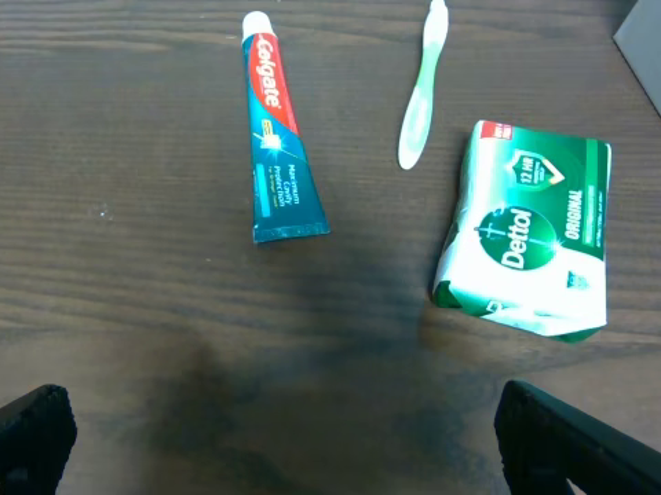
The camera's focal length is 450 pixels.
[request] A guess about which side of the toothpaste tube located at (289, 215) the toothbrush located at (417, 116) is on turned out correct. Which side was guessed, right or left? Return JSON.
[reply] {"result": "right"}
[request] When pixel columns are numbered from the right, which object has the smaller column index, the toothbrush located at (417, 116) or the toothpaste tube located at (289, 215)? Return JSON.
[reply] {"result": "the toothbrush"}
